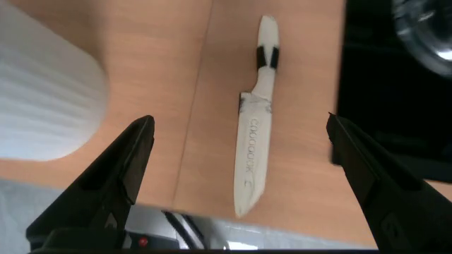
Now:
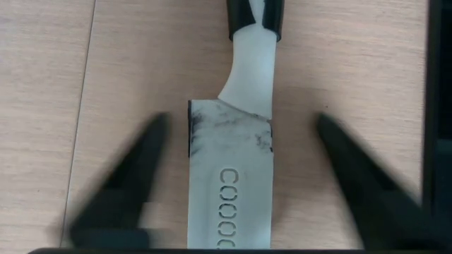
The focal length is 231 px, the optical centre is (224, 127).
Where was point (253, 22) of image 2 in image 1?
[266, 65]
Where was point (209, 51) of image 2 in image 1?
[247, 74]
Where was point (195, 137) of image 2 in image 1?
[241, 106]
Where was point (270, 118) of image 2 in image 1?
[270, 100]
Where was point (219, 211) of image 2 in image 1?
[250, 135]
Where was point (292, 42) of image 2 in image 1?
[282, 73]
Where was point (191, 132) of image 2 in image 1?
[240, 104]
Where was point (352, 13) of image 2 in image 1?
[308, 62]
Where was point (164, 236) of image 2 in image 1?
[225, 147]
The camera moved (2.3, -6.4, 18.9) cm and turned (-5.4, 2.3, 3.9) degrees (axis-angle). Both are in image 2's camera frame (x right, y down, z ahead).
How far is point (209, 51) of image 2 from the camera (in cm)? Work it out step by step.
Same point in image 1: (247, 74)
Lens distortion: small
Without the rotation = (247, 74) rotated by (5.4, -2.3, -3.9) degrees = (234, 50)
Disparity in x = 234 − 209 = 25 px
Pixels from centre = 234 − 224 = 10 px
Depth = (focal length × move right − pixels from centre × move ahead) / disparity = (231 × 2.3 − 10 × 18.9) / 25 = (531.3 − 189) / 25 = 342.3 / 25 = 13.7 cm
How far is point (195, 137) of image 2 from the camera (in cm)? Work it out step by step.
Same point in image 1: (241, 106)
Lens distortion: small
Without the rotation = (241, 106) rotated by (5.4, -2.3, -3.9) degrees = (230, 83)
Disparity in y = 83 − 137 = -54 px
Pixels from centre = 83 − 127 = -44 px
Depth = (focal length × move down − pixels from centre × move ahead) / disparity = (231 × (-6.4) − (-44) × 18.9) / (-54) = (-1478.4 − (-831.6)) / (-54) = -646.8 / (-54) = 12.0 cm
